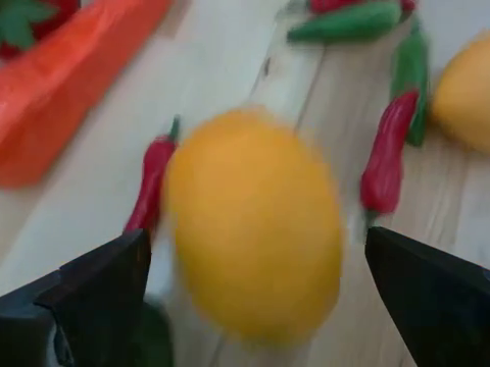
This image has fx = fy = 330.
Is the tool tip left of the orange carrot? Return a boolean.
Answer:
false
how much further forward from fingertips to the orange carrot
(in centimeters) Round it. Don't use digits.
Answer:
three centimetres
